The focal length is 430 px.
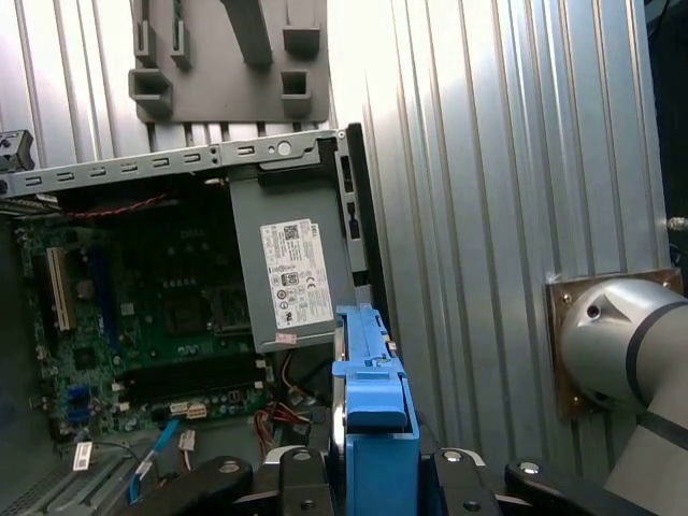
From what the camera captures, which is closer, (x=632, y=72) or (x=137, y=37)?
(x=137, y=37)

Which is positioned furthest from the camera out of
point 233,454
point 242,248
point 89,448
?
point 233,454

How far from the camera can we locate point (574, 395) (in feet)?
1.60

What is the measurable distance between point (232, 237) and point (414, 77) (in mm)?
269

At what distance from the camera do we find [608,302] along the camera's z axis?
450 millimetres

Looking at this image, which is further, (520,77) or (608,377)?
(520,77)

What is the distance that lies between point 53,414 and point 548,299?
0.56 m

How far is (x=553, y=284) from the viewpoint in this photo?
1.592ft

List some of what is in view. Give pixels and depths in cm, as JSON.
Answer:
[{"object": "disk", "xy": [375, 407], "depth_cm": 11.5}]

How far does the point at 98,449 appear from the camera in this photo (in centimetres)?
44.3

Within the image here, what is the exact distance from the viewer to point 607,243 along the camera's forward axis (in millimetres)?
493

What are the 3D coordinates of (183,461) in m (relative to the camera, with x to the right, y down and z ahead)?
(-0.174, 0.214, 0.456)

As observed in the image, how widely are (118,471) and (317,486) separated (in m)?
0.41

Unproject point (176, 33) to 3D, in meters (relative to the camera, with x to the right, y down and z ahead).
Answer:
(-0.173, -0.238, 0.437)

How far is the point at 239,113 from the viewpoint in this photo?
1.522 feet

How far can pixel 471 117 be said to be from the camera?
482mm

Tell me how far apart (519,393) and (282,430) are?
27.7 centimetres

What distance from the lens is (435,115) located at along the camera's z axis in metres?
0.48
